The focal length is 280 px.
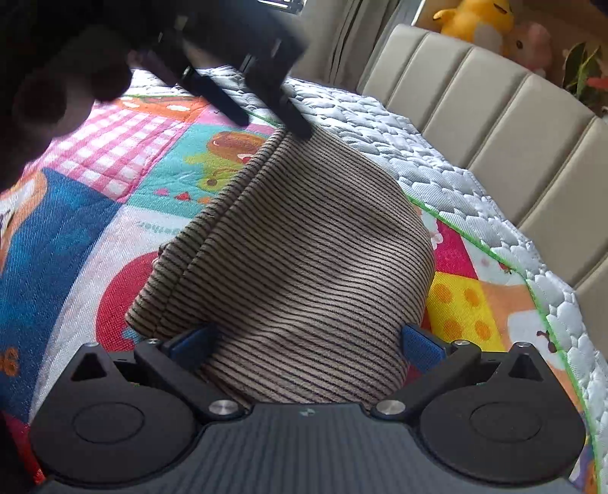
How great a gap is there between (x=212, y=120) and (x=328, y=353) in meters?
0.375

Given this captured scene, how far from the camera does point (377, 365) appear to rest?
0.117 m

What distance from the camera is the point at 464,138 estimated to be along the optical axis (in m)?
0.572

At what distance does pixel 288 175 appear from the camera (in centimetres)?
16.3

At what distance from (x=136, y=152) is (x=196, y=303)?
25.1 cm

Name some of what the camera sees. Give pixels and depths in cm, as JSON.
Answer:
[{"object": "beige padded headboard", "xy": [494, 94], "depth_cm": 47.3}, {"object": "white quilted mattress", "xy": [437, 171], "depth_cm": 50.8}, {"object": "colourful cartoon play mat", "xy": [76, 212], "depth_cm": 17.9}]

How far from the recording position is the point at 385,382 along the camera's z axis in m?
0.115

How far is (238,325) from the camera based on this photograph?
119 mm

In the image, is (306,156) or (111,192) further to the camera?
(111,192)

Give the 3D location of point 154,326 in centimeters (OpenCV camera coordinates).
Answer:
(-6.6, 3.0, 10.9)

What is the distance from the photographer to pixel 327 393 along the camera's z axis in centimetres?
11.0

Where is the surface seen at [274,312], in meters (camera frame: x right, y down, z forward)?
(-0.015, 0.025, 0.126)

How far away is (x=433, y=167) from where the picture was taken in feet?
1.711

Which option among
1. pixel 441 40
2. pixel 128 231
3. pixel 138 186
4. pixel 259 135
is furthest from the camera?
pixel 441 40

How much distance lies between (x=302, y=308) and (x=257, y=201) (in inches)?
2.28

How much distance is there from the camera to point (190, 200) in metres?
0.245

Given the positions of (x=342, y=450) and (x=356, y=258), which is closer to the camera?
(x=342, y=450)

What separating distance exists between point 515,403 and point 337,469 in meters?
0.044
